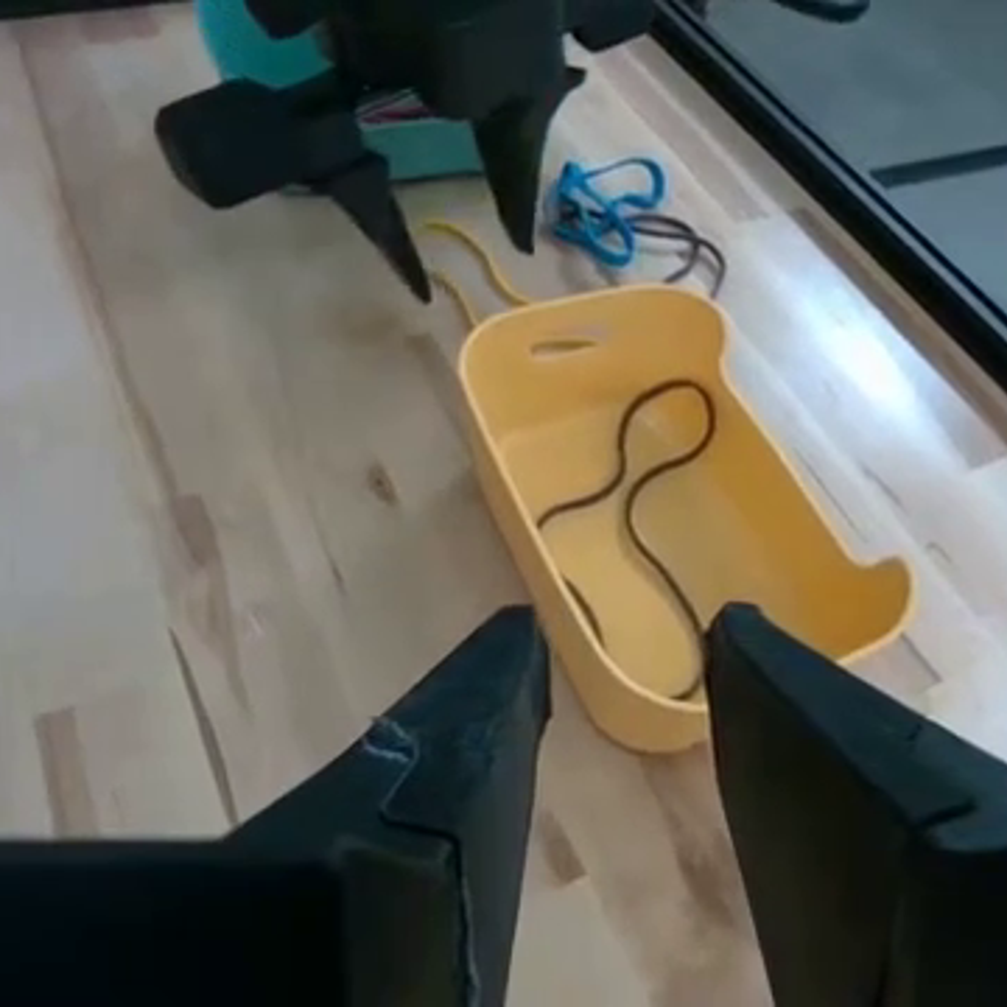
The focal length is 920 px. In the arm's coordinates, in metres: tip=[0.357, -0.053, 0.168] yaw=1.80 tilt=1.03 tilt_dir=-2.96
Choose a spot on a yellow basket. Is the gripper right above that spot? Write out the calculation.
Yellow basket: at (560, 362)
Spot straight below the gripper: (531, 964)
Error right in the picture ≈ 0.004 m
Error up in the picture ≈ 0.193 m
Picture right, in the arm's axes = (cos(yaw), sin(yaw)) = (cos(1.80), sin(1.80)) = (-0.227, 0.974)
Picture up, in the arm's axes = (-sin(yaw), cos(yaw)) = (-0.974, -0.227)
Move = error right × picture right + error up × picture up = 0.004 × (-0.227, 0.974) + 0.193 × (-0.974, -0.227) = (-0.189, -0.040) m
Goal = tip + move = (0.357, -0.053) + (-0.189, -0.040) = (0.168, -0.093) m
Distance to move = √((-0.189)² + (-0.040)²) = 0.193 m
Lined up (within 0.02 m)? 0.193 ≥ 0.02, so no
